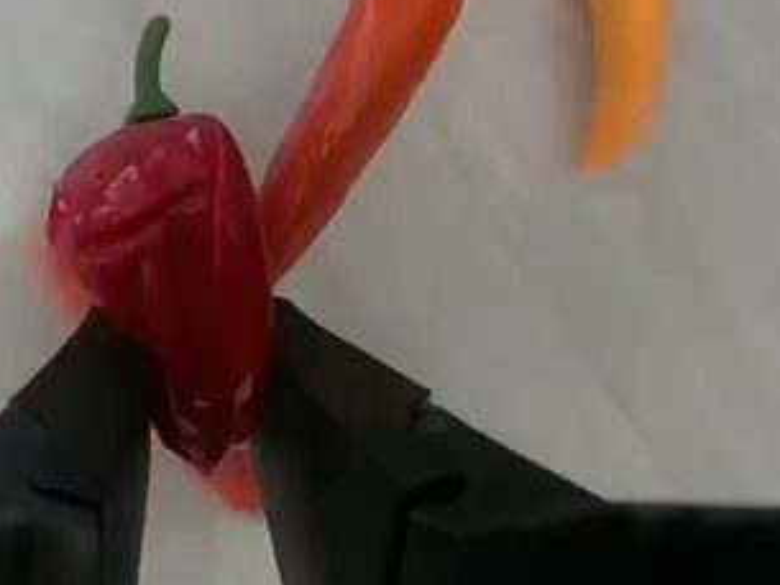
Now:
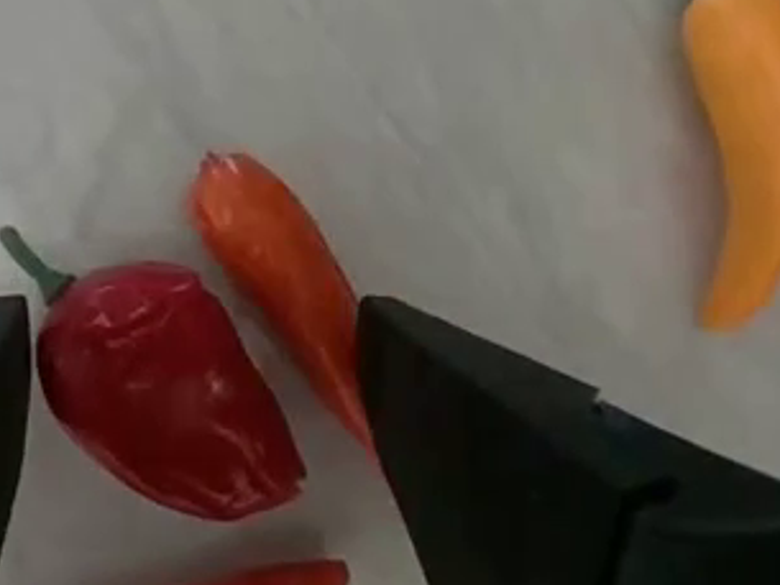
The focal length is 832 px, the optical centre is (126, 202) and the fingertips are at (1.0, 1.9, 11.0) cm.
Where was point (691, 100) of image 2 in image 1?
out of view
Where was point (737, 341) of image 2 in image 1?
[606, 178]
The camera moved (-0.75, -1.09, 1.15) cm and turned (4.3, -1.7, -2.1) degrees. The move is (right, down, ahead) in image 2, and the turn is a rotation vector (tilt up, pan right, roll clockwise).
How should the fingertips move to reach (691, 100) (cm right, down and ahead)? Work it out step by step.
Same point in image 1: out of view, so can't triangulate
Depth by eye ≈ 12.8 cm
Right of the camera = (x - centre x) * depth / focal length = (691 - 126) * 12.8 / 832 = 8.7 cm
Down from the camera = (y - centre y) * depth / focal length = (100 - 202) * 12.8 / 832 = -1.6 cm
Offset = (right, down, depth) - fingertips = (8.7, -1.6, 12.8) - (1.0, 1.9, 11.0) = (7.7, -3.5, 1.8) cm
If I closed now, would that point be between the fingertips? no
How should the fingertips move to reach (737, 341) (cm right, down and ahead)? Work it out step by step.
Same point in image 1: (606, 178)
Lens distortion: small
Corrected for the turn = (606, 178) rotated by (-4.3, 1.7, 2.1) degrees = (640, 259)
Disparity in x = 640 - 737 = -97 px
Pixels from centre = 640 - 126 = 514 px
Depth = (focal length * move right - pixels from centre * move ahead) / disparity = (832 * (-0.75) - 514 * 1.15) / (-97) = (-624 - 591.1) / (-97) = -1215.1 / (-97) = 12.5 cm
Right of the camera = (x - centre x) * depth / focal length = (737 - 126) * 12.5 / 832 = 9.2 cm
Down from the camera = (y - centre y) * depth / focal length = (341 - 202) * 12.5 / 832 = 2.1 cm
Offset = (right, down, depth) - fingertips = (9.2, 2.1, 12.5) - (1.0, 1.9, 11.0) = (8.2, 0.2, 1.5) cm
If I closed now, would that point be between the fingertips? no
